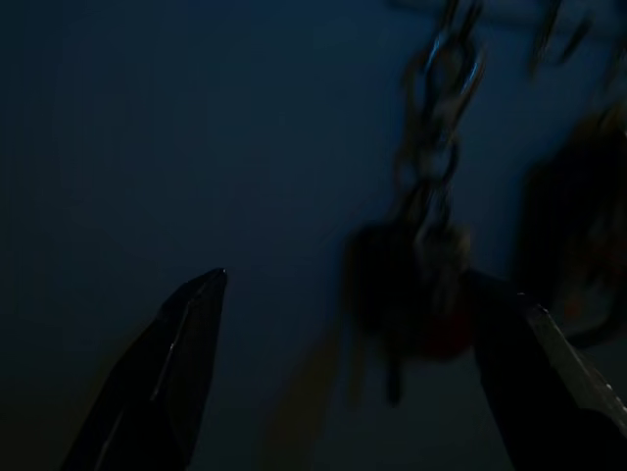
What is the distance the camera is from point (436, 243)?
0.148 meters

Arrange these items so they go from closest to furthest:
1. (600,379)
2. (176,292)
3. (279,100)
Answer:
1. (600,379)
2. (176,292)
3. (279,100)

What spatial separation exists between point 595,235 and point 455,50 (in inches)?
4.00

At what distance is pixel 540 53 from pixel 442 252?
90mm

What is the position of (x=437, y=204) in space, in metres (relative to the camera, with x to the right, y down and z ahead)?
(0.050, -0.013, 0.158)

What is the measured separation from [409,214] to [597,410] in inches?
4.06

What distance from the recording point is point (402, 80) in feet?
0.465

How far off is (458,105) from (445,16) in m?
0.032

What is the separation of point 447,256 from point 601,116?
0.104m

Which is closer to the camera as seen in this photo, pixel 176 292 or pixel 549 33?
pixel 176 292

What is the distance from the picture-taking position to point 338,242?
0.156 meters

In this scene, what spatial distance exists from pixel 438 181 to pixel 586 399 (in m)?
0.107

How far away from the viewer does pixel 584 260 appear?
0.564 feet

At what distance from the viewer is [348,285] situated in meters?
0.162

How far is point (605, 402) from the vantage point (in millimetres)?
61

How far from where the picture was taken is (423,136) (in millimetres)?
150

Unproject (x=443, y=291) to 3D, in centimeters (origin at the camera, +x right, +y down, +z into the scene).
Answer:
(4.9, 2.1, 14.9)

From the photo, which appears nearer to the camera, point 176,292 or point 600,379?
point 600,379

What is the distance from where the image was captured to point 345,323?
0.543 feet

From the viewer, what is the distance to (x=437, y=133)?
0.494 feet

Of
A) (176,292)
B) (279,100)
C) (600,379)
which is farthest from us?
(279,100)

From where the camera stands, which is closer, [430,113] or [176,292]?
[176,292]

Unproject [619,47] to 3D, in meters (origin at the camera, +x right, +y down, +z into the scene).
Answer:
(0.130, -0.081, 0.164)
